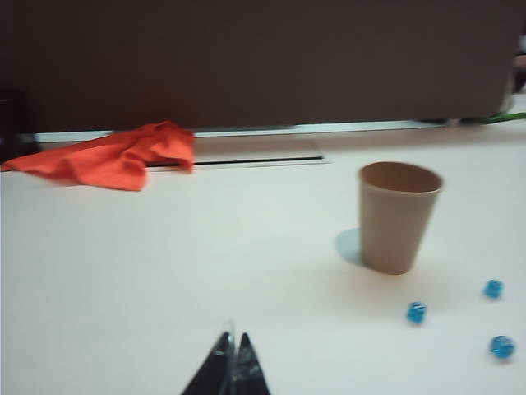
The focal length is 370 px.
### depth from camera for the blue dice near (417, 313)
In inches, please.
about 12.0 in

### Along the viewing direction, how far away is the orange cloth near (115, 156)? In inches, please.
about 22.8 in

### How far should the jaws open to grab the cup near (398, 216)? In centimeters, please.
about 6.3 cm

